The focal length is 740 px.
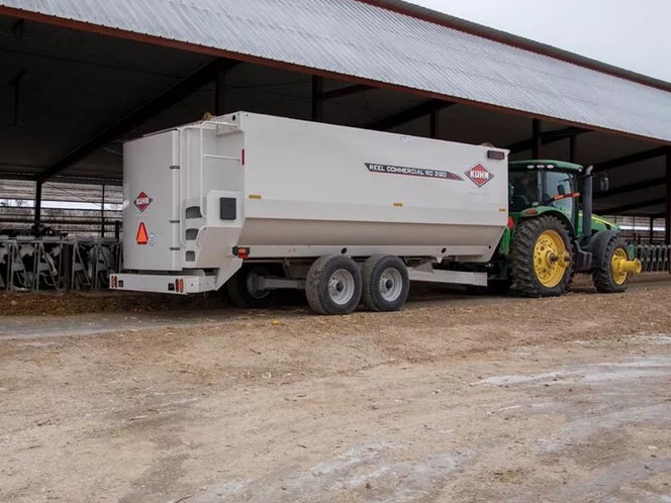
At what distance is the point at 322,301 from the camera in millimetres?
11501

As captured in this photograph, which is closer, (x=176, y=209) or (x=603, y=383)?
(x=603, y=383)

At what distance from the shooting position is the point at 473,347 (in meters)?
9.29

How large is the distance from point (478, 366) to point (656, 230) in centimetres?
4919

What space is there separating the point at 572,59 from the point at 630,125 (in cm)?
390

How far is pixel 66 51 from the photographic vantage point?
15.0 m

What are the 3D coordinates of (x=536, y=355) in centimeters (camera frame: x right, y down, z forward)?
(237, 123, 896)

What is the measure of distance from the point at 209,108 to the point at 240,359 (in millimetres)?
13166

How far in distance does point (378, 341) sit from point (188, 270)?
3217 mm

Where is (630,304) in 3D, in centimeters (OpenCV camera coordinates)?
(506, 91, 1310)

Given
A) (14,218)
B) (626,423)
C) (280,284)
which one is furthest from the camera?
(14,218)

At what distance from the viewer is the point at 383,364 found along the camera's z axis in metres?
8.28

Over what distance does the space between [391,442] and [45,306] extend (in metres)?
8.65

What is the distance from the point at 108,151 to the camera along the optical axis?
75.3 feet

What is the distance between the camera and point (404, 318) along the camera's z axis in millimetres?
11220

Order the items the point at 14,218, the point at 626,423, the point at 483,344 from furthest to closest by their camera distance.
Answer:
the point at 14,218
the point at 483,344
the point at 626,423

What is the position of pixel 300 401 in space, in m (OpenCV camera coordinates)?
(-0.30, 1.29, 6.36)

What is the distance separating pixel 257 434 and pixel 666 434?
9.67 ft

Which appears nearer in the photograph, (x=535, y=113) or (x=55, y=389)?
(x=55, y=389)

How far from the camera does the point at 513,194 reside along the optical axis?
52.9 feet

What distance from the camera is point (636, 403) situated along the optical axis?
645cm

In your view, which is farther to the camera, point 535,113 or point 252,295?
point 535,113

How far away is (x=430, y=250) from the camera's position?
13673 millimetres
